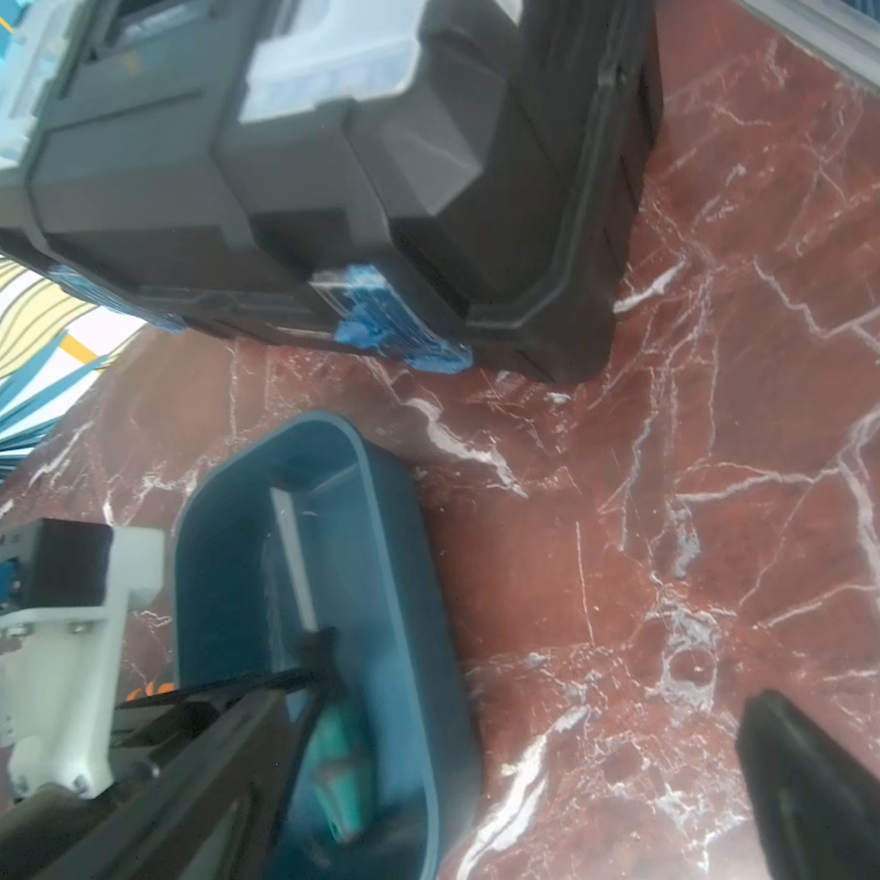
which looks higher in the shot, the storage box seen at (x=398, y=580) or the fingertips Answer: In the shot, the storage box seen at (x=398, y=580) appears higher than the fingertips.
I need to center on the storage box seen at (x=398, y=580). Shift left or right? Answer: For the storage box seen at (x=398, y=580), it's left.
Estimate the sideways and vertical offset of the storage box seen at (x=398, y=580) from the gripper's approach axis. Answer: The gripper should go 59mm to the left and 86mm down.
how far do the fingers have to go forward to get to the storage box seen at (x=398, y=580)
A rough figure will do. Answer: Looks like 131mm.
